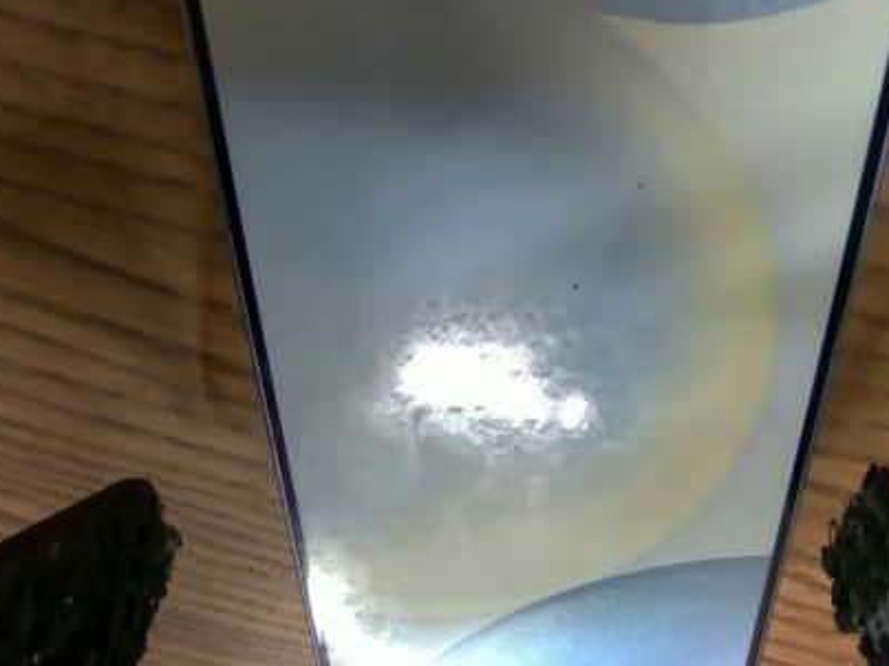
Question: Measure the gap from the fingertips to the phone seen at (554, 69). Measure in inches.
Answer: approx. 2.3 inches

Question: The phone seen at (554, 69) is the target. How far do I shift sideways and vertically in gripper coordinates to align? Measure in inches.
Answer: right by 0.2 inches, up by 2.2 inches

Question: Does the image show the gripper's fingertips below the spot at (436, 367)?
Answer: yes

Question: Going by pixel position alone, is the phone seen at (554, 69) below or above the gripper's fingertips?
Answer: above

